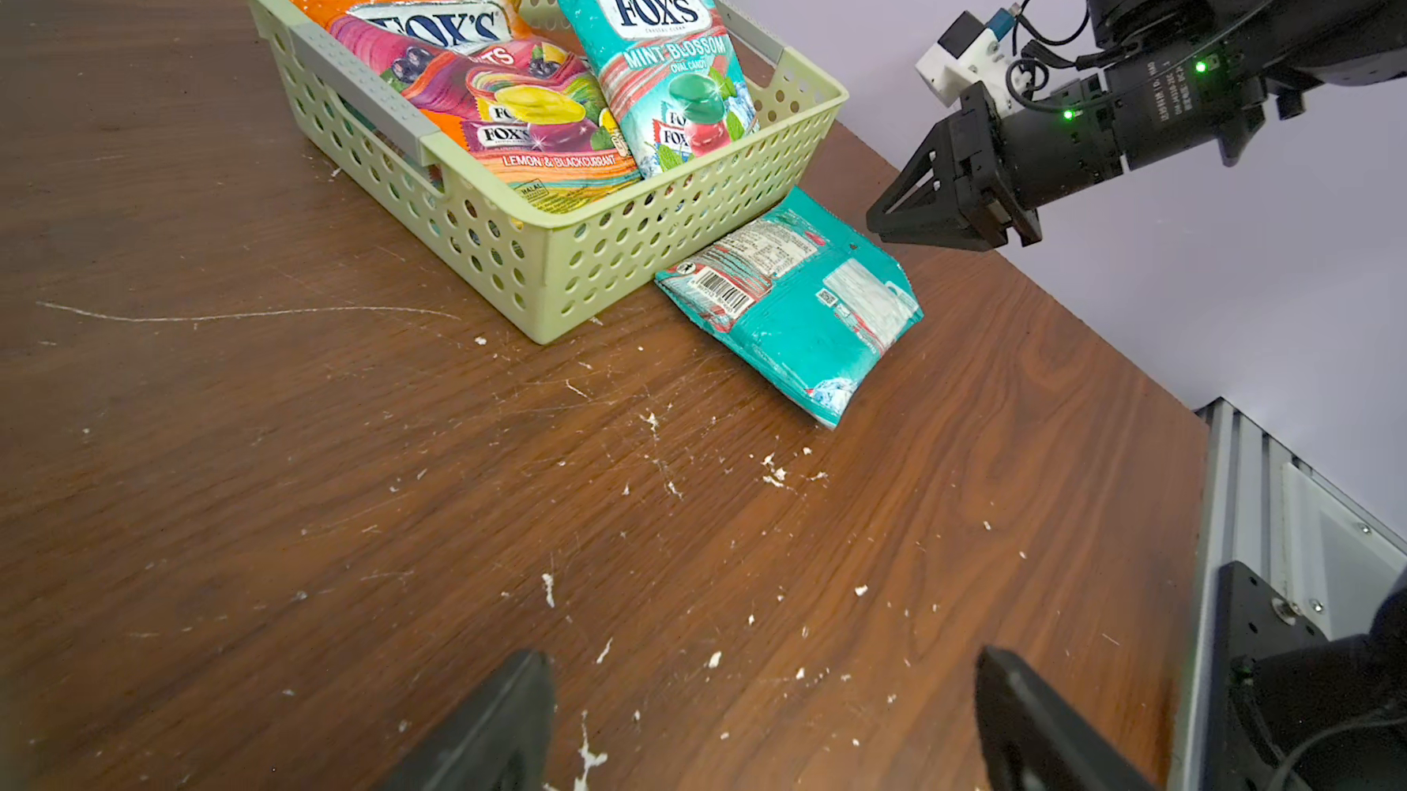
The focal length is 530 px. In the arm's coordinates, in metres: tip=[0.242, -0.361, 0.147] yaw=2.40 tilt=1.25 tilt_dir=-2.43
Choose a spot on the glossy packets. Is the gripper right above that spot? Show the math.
Glossy packets: pixel (671, 56)
Spot straight below the gripper: (628, 775)
Offset right in the image ≈ -0.046 m (measured in the arm's xy plane; from this camera angle, the point appears right of the landing spot)
Offset up in the image ≈ 0.358 m
Image right, in the arm's axes = (cos(yaw), sin(yaw)) = (cos(2.40), sin(2.40)) = (-0.737, 0.675)
Image up, in the arm's axes = (-sin(yaw), cos(yaw)) = (-0.675, -0.737)
Move = offset right · image right + offset up · image up = -0.046 · (-0.737, 0.675) + 0.358 · (-0.675, -0.737) = (-0.208, -0.295) m
Target = tip + move = (0.242, -0.361) + (-0.208, -0.295) = (0.034, -0.656) m
Distance to move = √((-0.208)² + (-0.295)²) = 0.361 m
Lined up (within 0.02 m)? 0.361 ≥ 0.02, so no
